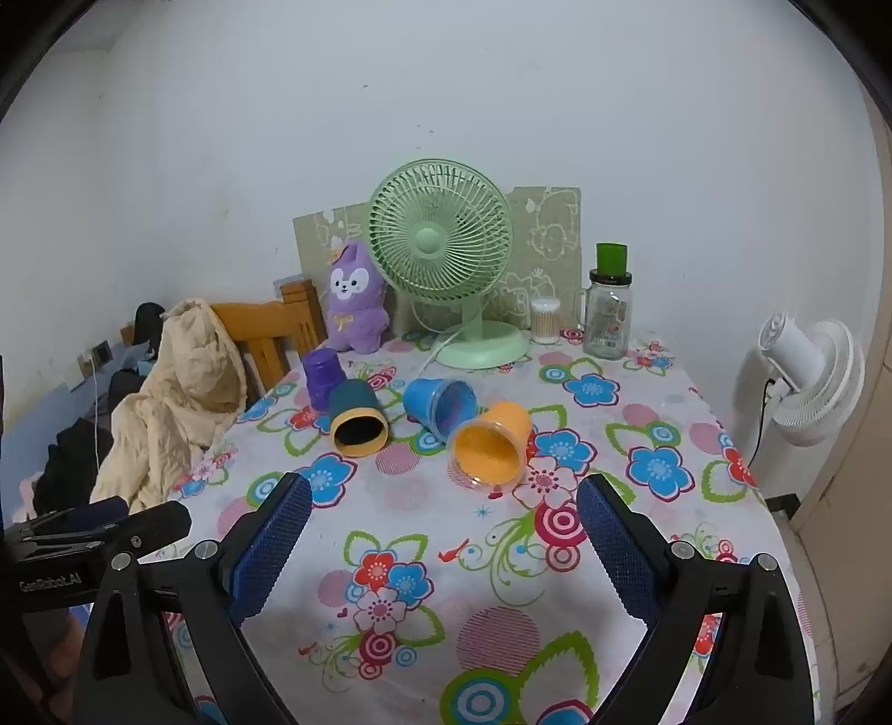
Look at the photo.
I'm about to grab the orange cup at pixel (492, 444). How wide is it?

Approximately 7.6 cm.

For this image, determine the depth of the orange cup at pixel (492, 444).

Approximately 35.8 cm.

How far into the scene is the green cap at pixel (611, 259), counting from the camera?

Approximately 46.4 cm.

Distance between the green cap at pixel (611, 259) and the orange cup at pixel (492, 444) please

Approximately 34.8 cm.

